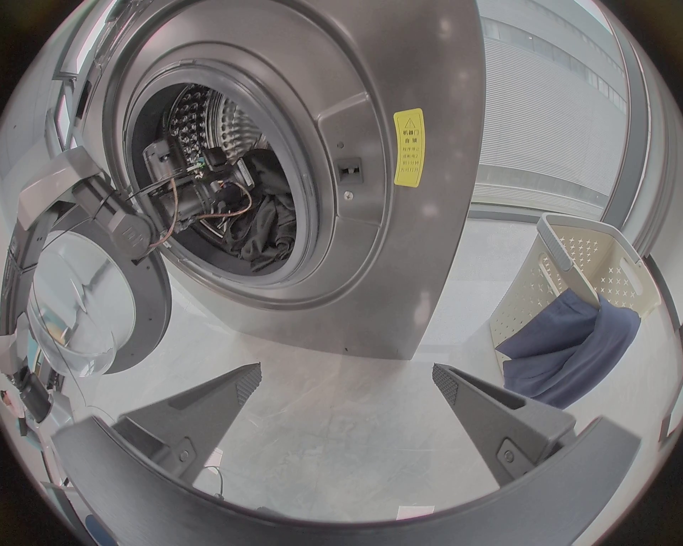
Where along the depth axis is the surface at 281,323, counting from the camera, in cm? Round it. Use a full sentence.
Looking through the camera, the surface at 281,323 is about 40 cm away.
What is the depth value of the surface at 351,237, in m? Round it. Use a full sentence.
Relative to the camera, the surface at 351,237 sits at a depth of 0.19 m.
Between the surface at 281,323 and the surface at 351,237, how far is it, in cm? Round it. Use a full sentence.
The real-world distance between the surface at 351,237 and the surface at 281,323 is approximately 30 cm.
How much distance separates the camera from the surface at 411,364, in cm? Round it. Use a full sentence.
In camera coordinates, the surface at 411,364 has a depth of 42 cm.
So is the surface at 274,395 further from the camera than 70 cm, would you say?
No
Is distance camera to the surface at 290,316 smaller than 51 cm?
Yes
